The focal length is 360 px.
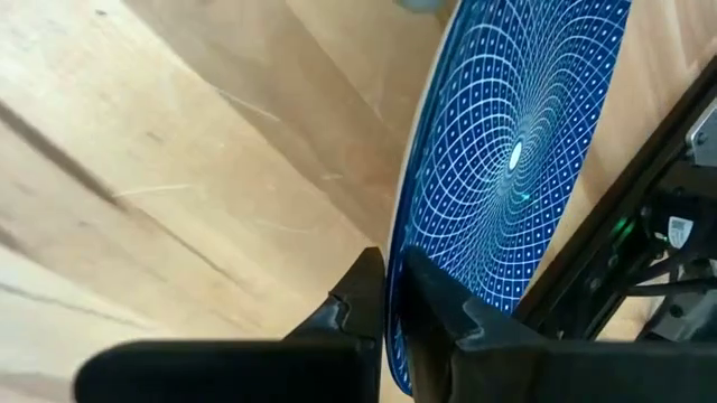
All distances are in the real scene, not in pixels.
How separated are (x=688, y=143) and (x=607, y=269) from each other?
0.336 feet

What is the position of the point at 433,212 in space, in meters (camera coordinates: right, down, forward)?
(0.025, 0.003, 0.116)

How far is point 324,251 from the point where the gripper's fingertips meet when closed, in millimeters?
68

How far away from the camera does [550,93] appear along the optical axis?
0.155m

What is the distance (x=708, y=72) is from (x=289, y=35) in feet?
1.070

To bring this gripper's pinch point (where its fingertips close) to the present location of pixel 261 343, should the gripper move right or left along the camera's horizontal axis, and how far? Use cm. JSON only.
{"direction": "left", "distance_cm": 2.0}

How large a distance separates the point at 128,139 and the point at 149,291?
0.060 m

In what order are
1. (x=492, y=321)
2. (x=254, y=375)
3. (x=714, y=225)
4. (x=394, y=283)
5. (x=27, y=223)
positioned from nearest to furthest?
1. (x=254, y=375)
2. (x=492, y=321)
3. (x=394, y=283)
4. (x=27, y=223)
5. (x=714, y=225)

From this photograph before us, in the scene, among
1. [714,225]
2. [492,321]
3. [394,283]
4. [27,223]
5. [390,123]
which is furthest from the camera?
[714,225]

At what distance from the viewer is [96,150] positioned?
0.125 m

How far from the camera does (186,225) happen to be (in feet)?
0.469

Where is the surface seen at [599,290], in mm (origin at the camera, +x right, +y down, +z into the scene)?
(183, 67, 271)

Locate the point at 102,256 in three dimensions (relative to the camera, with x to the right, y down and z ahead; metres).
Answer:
(-0.094, 0.021, 0.133)

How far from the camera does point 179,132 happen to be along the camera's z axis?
13.4cm

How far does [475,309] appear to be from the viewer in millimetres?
66

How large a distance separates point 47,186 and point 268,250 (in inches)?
3.17

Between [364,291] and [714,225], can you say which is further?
[714,225]

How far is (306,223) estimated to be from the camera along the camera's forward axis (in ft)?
0.541

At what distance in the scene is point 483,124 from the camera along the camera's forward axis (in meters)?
0.125

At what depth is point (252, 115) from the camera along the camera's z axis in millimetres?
144

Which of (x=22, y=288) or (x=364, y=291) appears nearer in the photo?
(x=364, y=291)

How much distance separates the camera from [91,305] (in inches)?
5.33

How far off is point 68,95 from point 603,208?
1.029ft

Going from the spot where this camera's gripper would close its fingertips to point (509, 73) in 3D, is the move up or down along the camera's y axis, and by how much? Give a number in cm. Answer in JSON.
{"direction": "up", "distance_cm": 6.3}

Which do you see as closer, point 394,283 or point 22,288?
point 394,283

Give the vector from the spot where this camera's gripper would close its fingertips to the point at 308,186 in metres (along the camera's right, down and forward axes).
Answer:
(-0.032, -0.025, 0.052)

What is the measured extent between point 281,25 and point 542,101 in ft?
0.366
